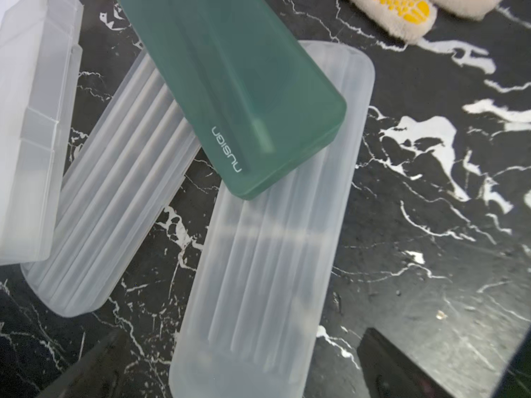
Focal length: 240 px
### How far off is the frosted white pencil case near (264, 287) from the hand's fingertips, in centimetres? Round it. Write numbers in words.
five centimetres

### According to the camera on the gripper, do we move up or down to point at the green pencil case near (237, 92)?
up

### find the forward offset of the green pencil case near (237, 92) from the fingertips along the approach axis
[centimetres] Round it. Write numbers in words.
seven centimetres

